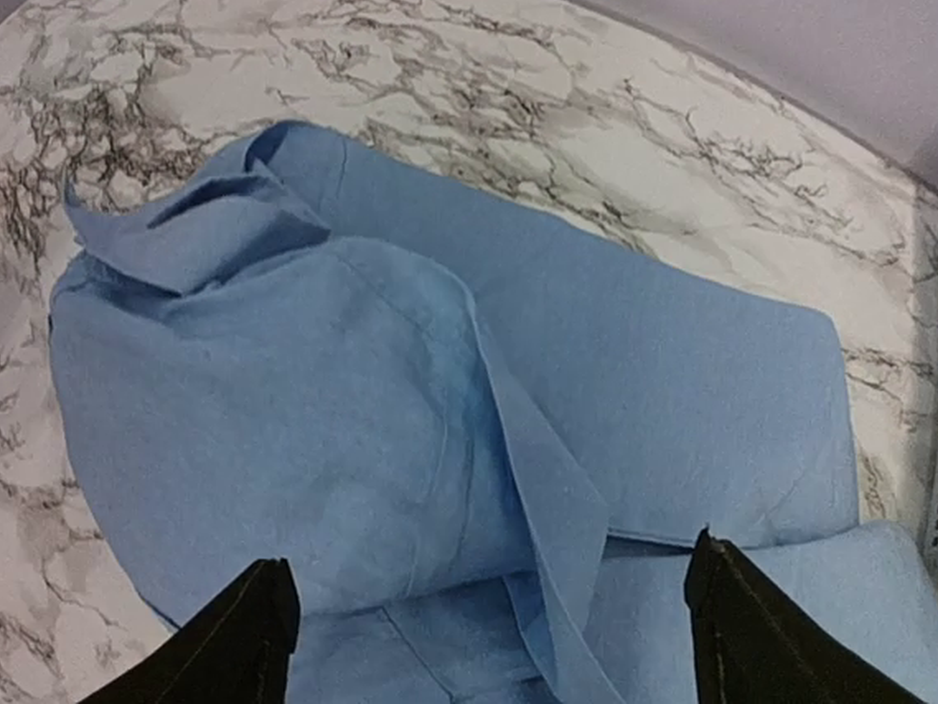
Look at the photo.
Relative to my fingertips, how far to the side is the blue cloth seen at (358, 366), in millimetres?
38 mm to the left
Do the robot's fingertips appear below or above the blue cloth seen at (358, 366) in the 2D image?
below
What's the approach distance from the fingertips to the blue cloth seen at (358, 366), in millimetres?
90 mm
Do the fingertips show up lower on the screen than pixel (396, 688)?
no
